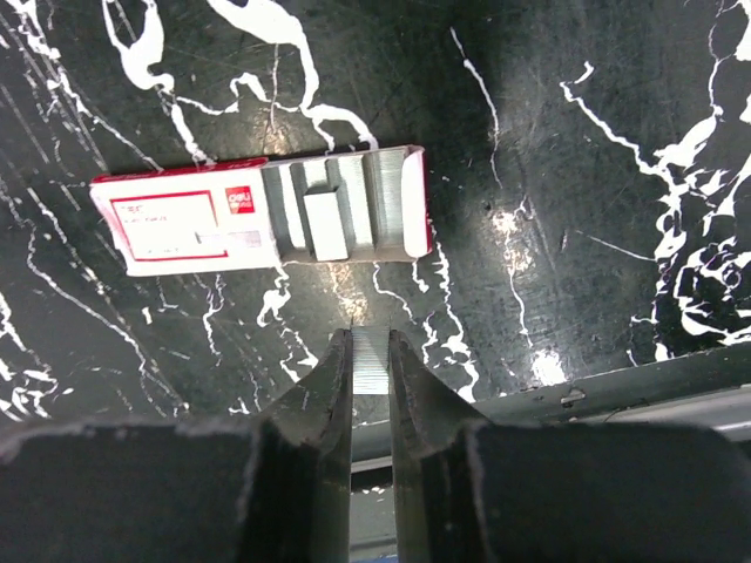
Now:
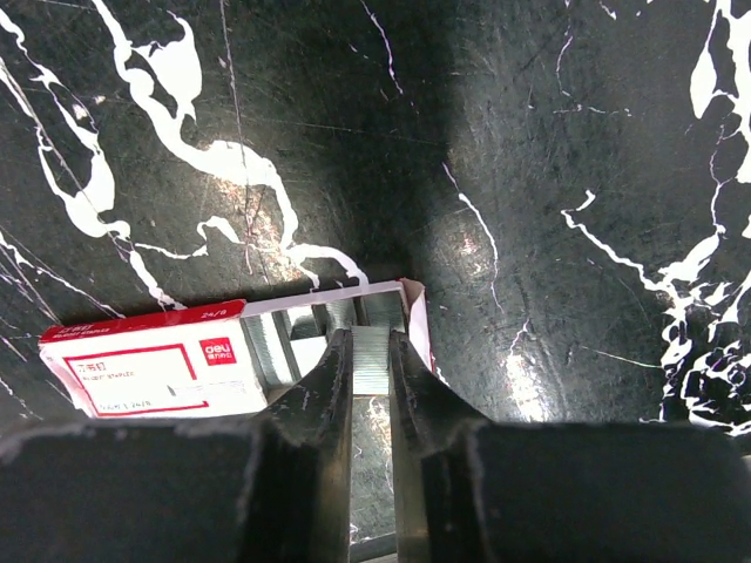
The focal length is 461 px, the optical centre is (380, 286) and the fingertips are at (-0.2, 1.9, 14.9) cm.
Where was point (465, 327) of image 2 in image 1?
[465, 201]
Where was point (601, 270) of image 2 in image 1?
[597, 148]
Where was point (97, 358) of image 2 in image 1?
[137, 200]
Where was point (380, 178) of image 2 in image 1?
[393, 41]
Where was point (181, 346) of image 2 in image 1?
[208, 193]
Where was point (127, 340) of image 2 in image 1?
[163, 184]
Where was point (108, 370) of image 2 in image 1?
[145, 213]
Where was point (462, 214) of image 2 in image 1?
[466, 81]
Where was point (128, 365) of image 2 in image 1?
[162, 209]
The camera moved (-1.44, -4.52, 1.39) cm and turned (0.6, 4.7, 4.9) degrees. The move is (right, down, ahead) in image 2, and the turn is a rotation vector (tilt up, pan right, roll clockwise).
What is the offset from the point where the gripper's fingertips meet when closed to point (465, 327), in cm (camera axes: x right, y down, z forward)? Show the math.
Same point in image 1: (465, 201)
Lens distortion: small
Corrected for the turn = (465, 201) rotated by (-0.6, -4.7, -4.9) degrees = (419, 202)
Shift in y = 202 − 327 = -125 px
Pixels from centre = 202 − 286 = -84 px
Depth = (focal length × move down − pixels from centre × move ahead) / shift = (461 × (-4.52) − (-84) × 1.39) / (-125) = (-2083.72 − (-116.76)) / (-125) = -1966.96 / (-125) = 15.7 cm
Right of the camera = (x − centre x) × depth / focal length = (465 − 380) × 15.7 / 461 = 2.9 cm
Down from the camera = (y − centre y) × depth / focal length = (327 − 286) × 15.7 / 461 = 1.4 cm
Offset = (right, down, depth) − fingertips = (2.9, 1.4, 15.7) − (-0.2, 1.9, 14.9) = (3.1, -0.5, 0.8) cm
Would closing now pinch that exact spot? maybe
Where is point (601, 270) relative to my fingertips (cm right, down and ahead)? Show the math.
Same point in image 1: (597, 148)
Lens distortion: small
Corrected for the turn = (597, 148) rotated by (-0.6, -4.7, -4.9) degrees = (540, 142)
Shift in y = 142 − 270 = -128 px
Pixels from centre = 142 − 286 = -144 px
Depth = (focal length × move down − pixels from centre × move ahead) / shift = (461 × (-4.52) − (-144) × 1.39) / (-128) = (-2083.72 − (-200.16)) / (-128) = -1883.56 / (-128) = 14.7 cm
Right of the camera = (x − centre x) × depth / focal length = (601 − 380) × 14.7 / 461 = 7.0 cm
Down from the camera = (y − centre y) × depth / focal length = (270 − 286) × 14.7 / 461 = -0.5 cm
Offset = (right, down, depth) − fingertips = (7.0, -0.5, 14.7) − (-0.2, 1.9, 14.9) = (7.2, -2.4, -0.2) cm
Would closing now pinch that exact spot? no
